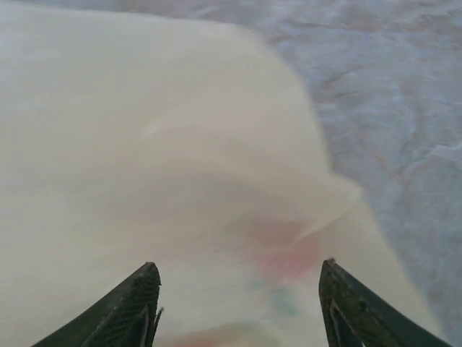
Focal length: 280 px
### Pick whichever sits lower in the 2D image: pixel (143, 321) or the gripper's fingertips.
pixel (143, 321)

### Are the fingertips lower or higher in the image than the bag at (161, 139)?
lower

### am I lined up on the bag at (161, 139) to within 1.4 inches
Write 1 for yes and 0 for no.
0

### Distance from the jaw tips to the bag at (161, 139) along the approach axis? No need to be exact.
about 11 centimetres

